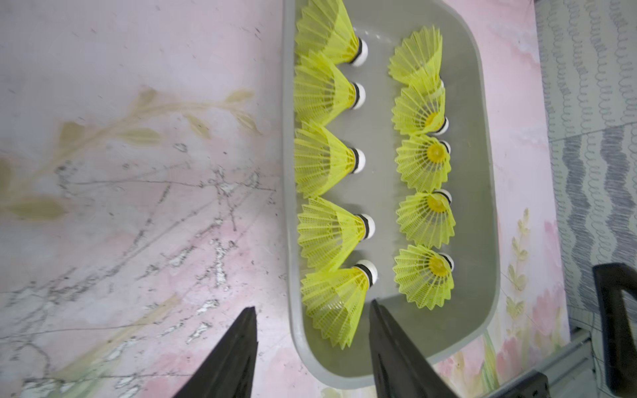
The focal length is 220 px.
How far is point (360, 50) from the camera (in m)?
0.242
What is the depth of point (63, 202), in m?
0.159
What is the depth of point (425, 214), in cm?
26.9
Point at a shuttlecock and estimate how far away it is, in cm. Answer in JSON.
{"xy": [425, 217], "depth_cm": 27.0}
